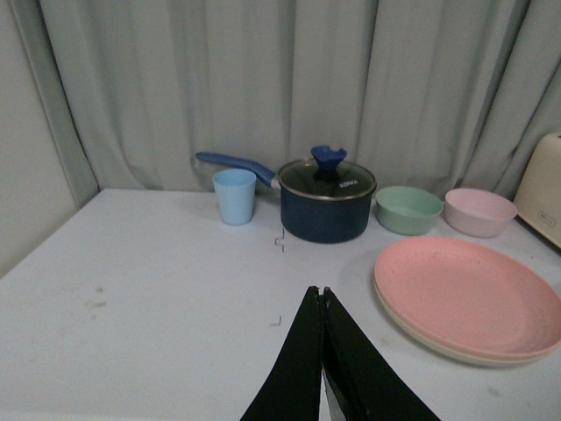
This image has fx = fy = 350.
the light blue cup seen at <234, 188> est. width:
6.3 centimeters.
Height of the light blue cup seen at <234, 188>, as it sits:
8.5 centimeters.
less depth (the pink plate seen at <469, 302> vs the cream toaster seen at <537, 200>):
The pink plate.
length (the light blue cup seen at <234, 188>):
10.4 centimeters.
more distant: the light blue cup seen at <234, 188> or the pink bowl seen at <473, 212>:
The pink bowl.
